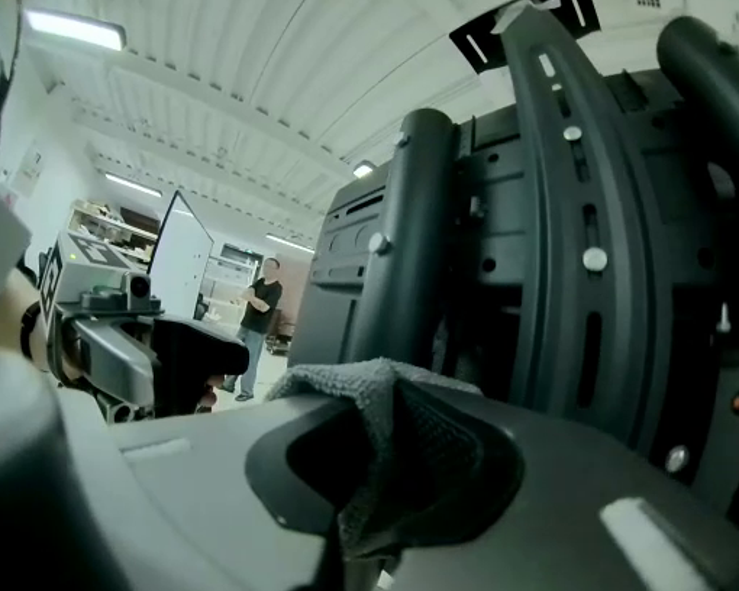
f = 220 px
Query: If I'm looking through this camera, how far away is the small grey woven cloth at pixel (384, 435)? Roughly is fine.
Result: About 10 cm.
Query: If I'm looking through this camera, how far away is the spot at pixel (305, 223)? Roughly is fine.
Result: About 396 cm.
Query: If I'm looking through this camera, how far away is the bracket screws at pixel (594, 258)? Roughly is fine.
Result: About 7 cm.
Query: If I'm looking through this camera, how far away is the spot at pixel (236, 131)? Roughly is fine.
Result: About 181 cm.
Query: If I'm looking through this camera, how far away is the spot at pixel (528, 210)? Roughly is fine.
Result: About 11 cm.
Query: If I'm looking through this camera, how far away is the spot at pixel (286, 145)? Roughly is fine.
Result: About 178 cm.
